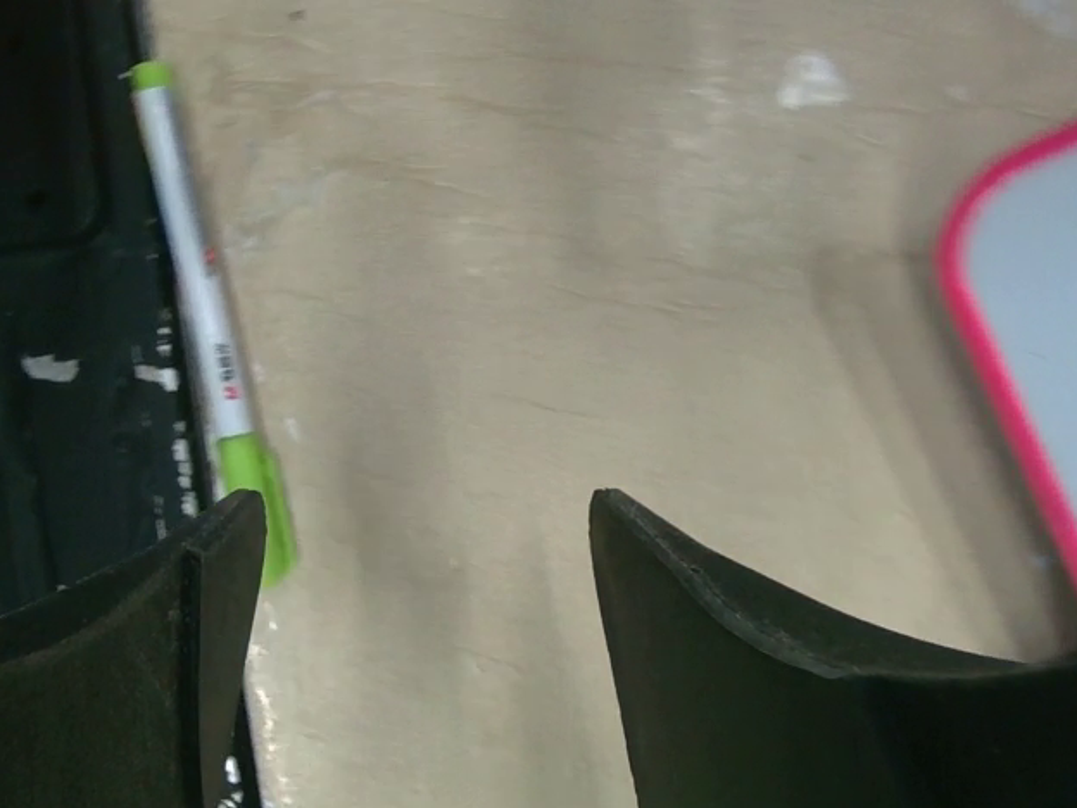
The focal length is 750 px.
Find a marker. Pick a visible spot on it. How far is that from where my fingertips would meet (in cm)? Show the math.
Where the fingertips would meet: pixel (427, 503), depth ≈ 15.0 cm
Marker: pixel (245, 458), depth ≈ 19.9 cm
Ahead = object depth - fingertip depth = 19.9 - 15.0 = 4.9 cm
Right of the fingertips ≈ -4.9 cm
Down from the fingertips ≈ -0.7 cm
Total distance = √(ahead² + right² + down²) = √(4.9² + (-4.9)² + (-0.7)²) = 7.0 cm
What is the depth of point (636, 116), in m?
0.206
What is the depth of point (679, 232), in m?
0.207
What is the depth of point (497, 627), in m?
0.210
